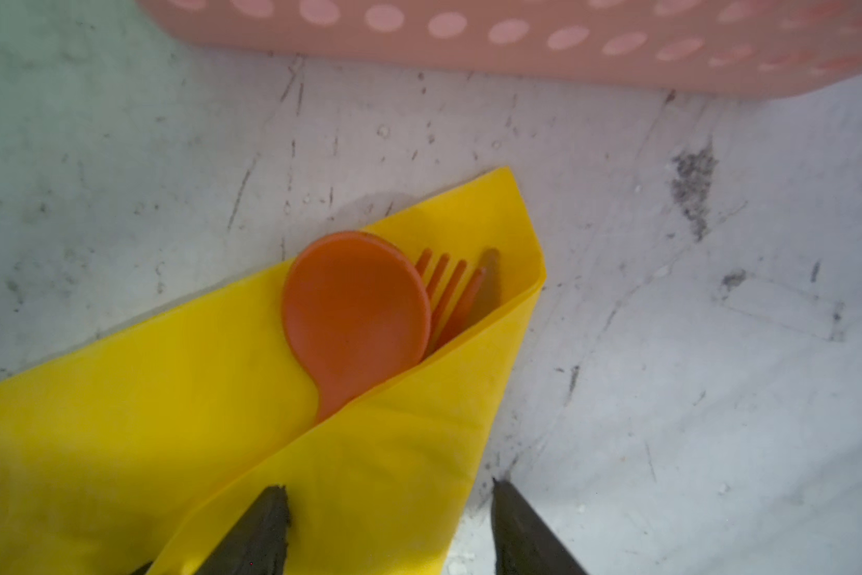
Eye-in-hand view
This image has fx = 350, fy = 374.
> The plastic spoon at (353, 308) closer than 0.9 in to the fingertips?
No
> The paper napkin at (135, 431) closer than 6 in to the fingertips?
Yes
